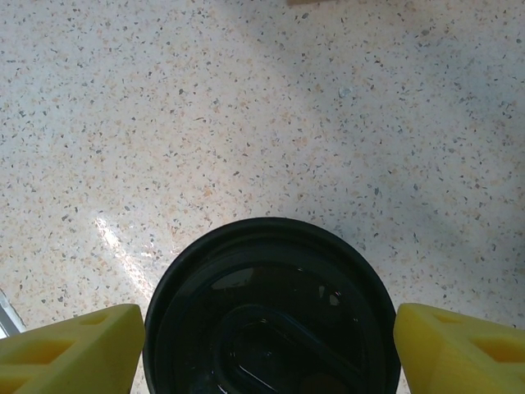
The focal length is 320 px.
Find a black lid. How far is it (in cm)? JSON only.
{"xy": [268, 305], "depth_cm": 10.1}
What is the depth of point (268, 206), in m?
0.222
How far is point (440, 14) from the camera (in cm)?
22.4
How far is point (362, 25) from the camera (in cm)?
22.8
